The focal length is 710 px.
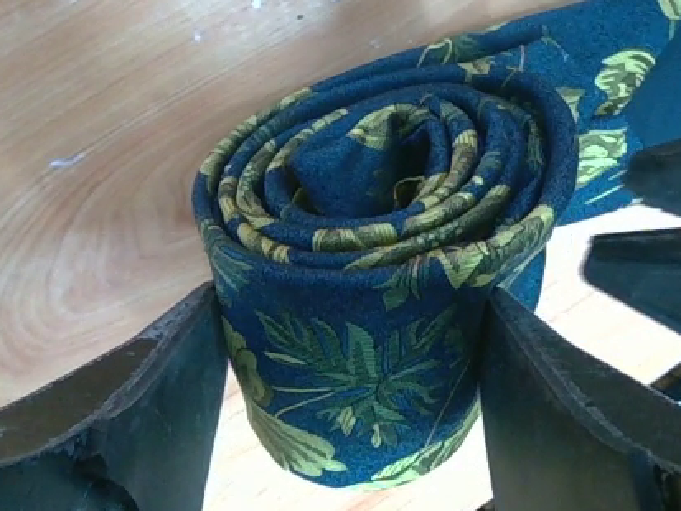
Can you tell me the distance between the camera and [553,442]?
9.1 centimetres

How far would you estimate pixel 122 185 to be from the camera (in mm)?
159

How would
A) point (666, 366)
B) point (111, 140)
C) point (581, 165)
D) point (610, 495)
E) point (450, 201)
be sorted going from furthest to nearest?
point (666, 366) > point (581, 165) > point (111, 140) > point (450, 201) > point (610, 495)

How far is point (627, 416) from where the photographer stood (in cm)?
8.3

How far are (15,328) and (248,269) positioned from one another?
0.075 m

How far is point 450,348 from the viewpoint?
128 millimetres

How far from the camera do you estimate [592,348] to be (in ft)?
0.855

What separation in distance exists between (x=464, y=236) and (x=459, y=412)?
0.037m

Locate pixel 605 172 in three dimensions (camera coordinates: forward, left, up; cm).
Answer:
(19.6, -7.4, 2.3)

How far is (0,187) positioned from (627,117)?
158 mm

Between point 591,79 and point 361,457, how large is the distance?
114 mm

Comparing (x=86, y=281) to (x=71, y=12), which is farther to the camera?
(x=86, y=281)

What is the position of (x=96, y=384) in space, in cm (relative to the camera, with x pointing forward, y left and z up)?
(9.2, 3.1, -1.6)

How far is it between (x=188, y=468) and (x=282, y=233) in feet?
0.134

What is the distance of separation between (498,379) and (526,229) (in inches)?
1.03

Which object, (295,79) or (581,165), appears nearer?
(295,79)

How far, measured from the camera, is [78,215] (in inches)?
6.21

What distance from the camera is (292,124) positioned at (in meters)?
0.156

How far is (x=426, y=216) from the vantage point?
12.4 cm

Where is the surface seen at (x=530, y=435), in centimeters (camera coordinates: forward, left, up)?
(10.2, -2.7, -2.5)

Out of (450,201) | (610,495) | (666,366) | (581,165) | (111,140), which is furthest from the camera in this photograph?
(666,366)

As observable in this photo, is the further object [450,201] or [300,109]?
[300,109]

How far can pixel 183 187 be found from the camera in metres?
0.165
